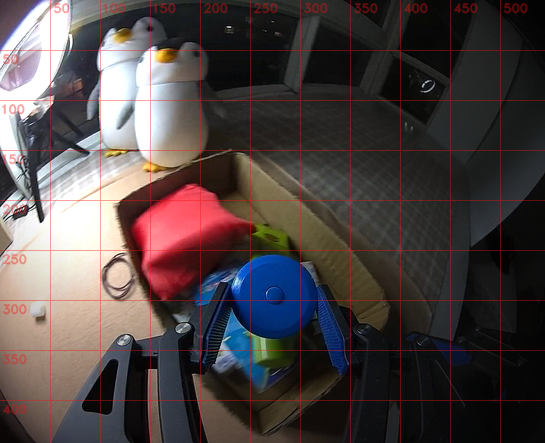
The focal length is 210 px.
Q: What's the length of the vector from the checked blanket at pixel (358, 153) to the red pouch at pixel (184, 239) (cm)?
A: About 44.6 cm
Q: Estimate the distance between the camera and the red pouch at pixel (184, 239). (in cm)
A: About 16.4 cm
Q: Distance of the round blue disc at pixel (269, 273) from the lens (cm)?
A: About 11.2 cm
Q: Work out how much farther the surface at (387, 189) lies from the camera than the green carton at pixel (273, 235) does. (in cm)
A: About 16.6 cm
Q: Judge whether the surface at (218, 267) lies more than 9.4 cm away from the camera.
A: Yes
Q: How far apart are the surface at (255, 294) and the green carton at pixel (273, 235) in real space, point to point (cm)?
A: About 12.3 cm
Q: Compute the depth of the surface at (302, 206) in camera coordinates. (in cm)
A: About 21.9 cm
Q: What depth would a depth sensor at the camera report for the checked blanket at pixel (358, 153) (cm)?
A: About 45.4 cm
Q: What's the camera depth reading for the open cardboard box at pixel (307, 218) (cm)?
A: About 22.0 cm
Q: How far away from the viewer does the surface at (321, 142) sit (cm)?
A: About 44.5 cm
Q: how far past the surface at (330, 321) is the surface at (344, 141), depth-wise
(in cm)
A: About 39.0 cm
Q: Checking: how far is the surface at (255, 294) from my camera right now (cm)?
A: About 10.8 cm
